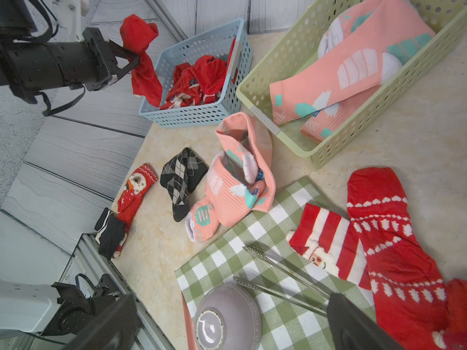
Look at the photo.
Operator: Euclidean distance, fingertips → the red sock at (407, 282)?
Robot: about 25.9 cm
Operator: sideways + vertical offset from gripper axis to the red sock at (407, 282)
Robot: right 20.9 cm, down 11.4 cm
